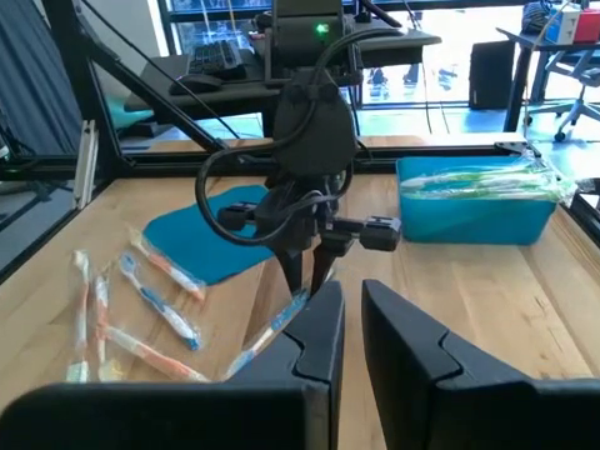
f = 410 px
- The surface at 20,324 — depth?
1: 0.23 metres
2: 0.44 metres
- 2
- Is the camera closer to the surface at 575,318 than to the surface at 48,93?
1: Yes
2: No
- 1
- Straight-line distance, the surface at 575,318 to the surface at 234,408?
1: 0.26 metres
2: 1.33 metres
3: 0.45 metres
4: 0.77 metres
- 3
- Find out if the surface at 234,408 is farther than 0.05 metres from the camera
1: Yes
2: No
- 2
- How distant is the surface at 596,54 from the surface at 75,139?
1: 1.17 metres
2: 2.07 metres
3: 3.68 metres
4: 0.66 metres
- 3
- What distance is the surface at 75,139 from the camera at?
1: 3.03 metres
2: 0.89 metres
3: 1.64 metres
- 1
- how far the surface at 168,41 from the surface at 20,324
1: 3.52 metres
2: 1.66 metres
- 1
